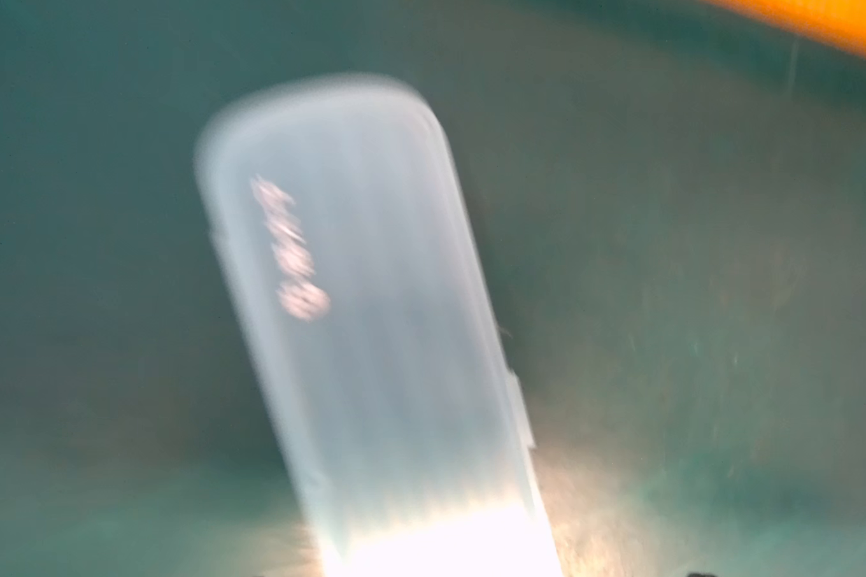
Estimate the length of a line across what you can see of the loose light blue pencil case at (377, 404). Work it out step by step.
Real size ≈ 8.3 cm
Edges: (276, 434), (508, 367)
Apparent size = sqrt((508 - 276)^2 + (434 - 367)^2) = 241 px
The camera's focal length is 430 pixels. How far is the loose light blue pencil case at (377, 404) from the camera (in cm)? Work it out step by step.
Depth = focal length * real size / apparent size = 430 * 8.3 / 241 = 14.8 cm
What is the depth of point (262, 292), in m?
0.14
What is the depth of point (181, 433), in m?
0.14
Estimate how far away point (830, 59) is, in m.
0.18
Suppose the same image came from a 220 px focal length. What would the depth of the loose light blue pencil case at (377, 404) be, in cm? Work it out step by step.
Depth = focal length * real size / apparent size = 220 * 8.3 / 241 = 7.6 cm
